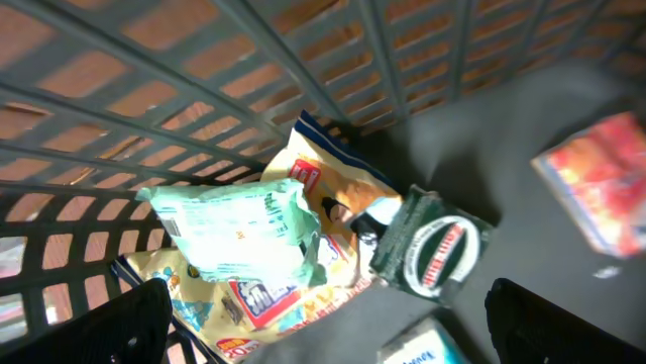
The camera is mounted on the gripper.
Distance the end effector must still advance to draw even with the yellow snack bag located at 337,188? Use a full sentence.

The forward offset of the yellow snack bag located at 337,188 from the gripper's fingertips along the tool axis is 10.3 cm.

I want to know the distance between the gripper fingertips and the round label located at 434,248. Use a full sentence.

From the fingertips, the distance to the round label located at 434,248 comes to 13.0 cm.

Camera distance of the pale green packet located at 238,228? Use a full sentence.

The depth of the pale green packet located at 238,228 is 18.1 cm.

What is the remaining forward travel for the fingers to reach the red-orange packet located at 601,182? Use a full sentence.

Depth-wise, along the approach, the red-orange packet located at 601,182 lies in front of the fingers by 10.1 cm.

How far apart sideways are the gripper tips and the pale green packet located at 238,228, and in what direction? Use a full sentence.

The lateral shift required before the jaws line up with the pale green packet located at 238,228 is 4.8 cm left.

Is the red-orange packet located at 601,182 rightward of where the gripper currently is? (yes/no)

yes

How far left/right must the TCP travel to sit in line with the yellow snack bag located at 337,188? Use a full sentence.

The left/right gap between the gripper fingers and the yellow snack bag located at 337,188 measures 0.8 cm right.

